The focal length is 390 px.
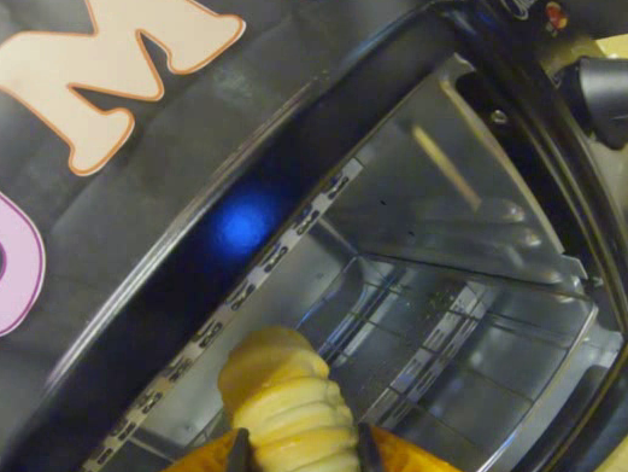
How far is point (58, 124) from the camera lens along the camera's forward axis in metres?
0.46

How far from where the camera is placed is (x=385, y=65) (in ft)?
0.28

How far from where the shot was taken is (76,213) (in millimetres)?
494

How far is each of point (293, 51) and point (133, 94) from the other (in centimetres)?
25.5

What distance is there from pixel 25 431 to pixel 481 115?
158 mm

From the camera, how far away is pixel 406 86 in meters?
0.09

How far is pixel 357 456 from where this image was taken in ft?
0.36

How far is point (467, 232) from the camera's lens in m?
0.18

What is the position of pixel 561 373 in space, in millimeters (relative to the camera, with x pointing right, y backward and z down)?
(115, -145, 68)

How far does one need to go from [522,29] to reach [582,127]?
39 mm

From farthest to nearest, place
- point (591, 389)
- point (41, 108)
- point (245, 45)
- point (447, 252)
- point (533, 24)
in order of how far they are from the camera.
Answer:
point (245, 45) > point (41, 108) > point (447, 252) > point (591, 389) > point (533, 24)

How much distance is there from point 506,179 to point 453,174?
2.5cm

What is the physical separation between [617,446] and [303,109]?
19.0cm

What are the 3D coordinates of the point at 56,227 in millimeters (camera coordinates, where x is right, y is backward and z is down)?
(-373, -487, -25)

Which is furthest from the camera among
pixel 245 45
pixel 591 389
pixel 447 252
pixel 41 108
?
pixel 245 45

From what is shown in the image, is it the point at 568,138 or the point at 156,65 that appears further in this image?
the point at 156,65

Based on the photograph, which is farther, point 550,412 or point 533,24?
point 550,412

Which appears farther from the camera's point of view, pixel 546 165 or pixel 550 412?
pixel 550 412

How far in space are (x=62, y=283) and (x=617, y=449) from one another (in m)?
0.65

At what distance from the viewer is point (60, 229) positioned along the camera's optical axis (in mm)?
490

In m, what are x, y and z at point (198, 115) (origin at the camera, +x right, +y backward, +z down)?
(-0.164, -0.530, -0.203)

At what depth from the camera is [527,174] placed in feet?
0.38

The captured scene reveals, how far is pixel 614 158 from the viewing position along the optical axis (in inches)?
4.01
